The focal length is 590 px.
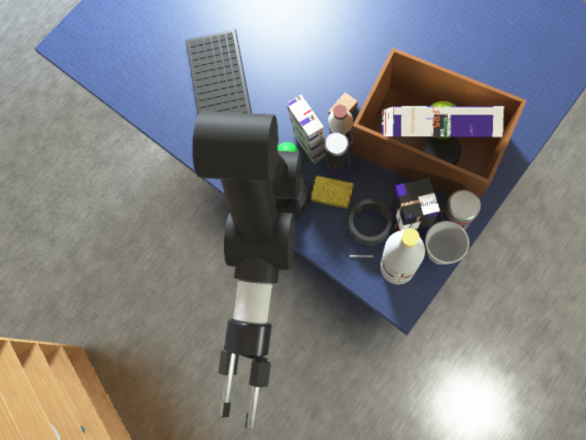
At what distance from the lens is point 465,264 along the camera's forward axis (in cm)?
209.5

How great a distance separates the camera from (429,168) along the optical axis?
1.240 meters

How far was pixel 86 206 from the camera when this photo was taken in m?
2.289

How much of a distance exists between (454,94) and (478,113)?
8.66 inches

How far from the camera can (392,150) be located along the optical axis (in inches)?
48.94

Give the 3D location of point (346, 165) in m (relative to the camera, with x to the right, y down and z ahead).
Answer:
(0.120, -0.123, 1.335)

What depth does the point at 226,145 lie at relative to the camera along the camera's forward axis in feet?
2.684

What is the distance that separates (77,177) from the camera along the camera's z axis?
2323mm

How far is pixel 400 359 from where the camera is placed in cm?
203.7

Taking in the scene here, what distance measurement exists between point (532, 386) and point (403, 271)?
1.120 m

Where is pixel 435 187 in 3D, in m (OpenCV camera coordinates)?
(0.321, -0.073, 1.324)

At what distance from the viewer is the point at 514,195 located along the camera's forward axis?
213.9 centimetres

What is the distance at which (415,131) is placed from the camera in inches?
43.45

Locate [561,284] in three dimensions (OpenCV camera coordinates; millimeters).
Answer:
(931, 223, 2046)

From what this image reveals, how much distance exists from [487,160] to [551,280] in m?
0.906

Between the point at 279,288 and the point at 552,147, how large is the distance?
1136 mm

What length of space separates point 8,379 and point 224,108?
0.958 meters
